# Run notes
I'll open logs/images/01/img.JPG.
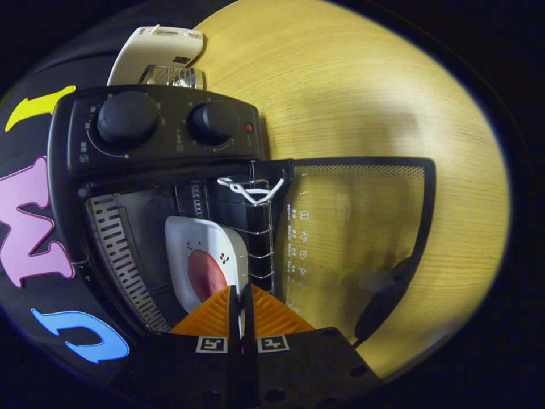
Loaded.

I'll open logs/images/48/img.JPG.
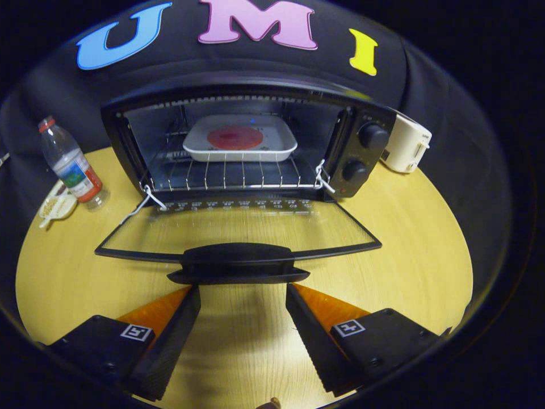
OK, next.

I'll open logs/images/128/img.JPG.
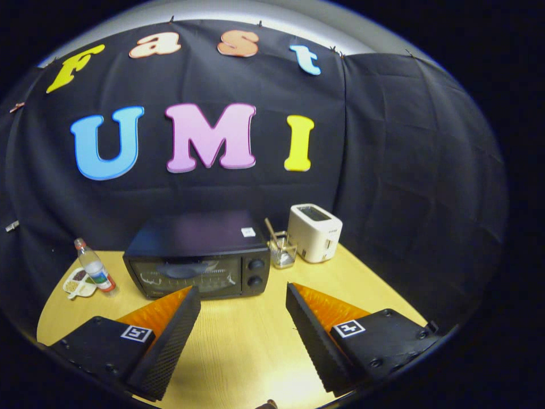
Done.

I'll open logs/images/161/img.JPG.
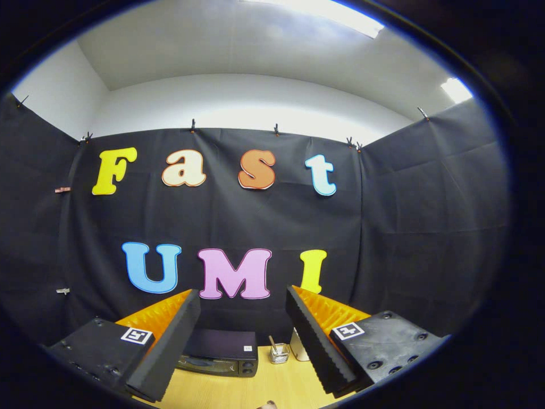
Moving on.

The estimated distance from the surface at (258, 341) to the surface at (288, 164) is 120.1 centimeters.
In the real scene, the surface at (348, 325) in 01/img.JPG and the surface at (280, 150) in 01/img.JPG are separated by 26.1 centimeters, point to point.
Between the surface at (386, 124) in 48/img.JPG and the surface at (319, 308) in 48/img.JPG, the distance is 23.3 centimeters.
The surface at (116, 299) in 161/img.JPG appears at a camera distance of 61.0 centimeters.
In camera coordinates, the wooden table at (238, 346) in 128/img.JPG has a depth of 28.2 centimeters.
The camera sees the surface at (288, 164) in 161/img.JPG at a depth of 106.7 centimeters.
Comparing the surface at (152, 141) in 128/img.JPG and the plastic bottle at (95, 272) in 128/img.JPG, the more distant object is the surface at (152, 141) in 128/img.JPG.
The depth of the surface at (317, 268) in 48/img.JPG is 22.4 centimeters.
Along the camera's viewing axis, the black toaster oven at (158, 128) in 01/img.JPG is 9.0 centimeters out.
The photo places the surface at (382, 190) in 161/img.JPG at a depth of 104.7 centimeters.
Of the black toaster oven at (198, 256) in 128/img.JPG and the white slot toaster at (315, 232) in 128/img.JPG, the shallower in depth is the black toaster oven.
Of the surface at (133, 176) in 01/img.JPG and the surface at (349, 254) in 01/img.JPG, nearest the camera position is the surface at (133, 176) in 01/img.JPG.
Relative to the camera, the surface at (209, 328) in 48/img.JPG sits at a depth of 15.5 centimeters.
